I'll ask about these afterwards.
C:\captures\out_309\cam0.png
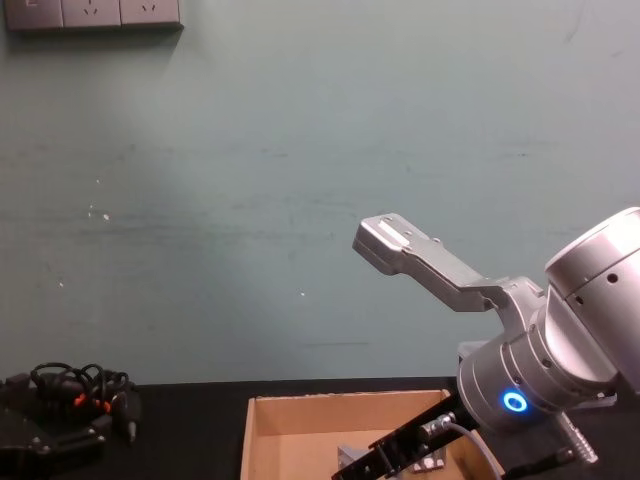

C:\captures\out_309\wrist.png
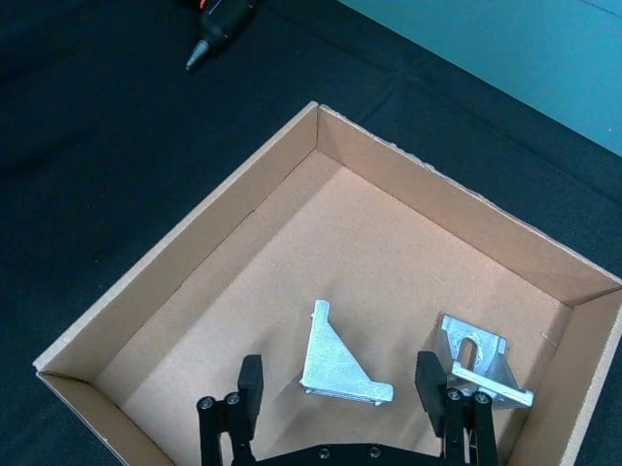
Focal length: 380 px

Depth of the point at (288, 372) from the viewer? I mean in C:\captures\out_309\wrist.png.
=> 19.8 cm
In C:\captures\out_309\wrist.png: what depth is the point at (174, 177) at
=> 25.4 cm
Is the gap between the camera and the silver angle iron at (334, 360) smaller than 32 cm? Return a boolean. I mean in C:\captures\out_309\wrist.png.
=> true
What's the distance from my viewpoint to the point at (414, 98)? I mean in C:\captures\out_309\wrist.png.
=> 29.5 cm
